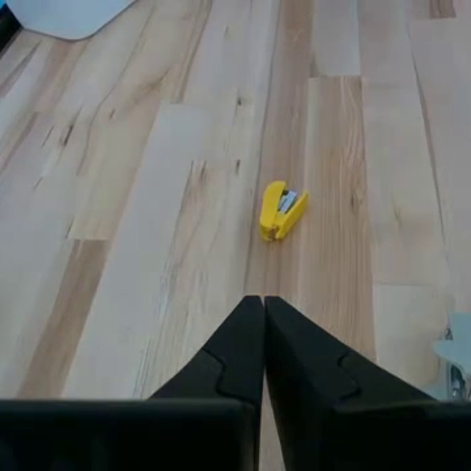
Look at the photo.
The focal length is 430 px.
Could a parallel gripper set to 0.01 m close around the small yellow stapler? (Y/N)
N

What distance separates the small yellow stapler from the camera? Use metres.
That's 0.282 m.

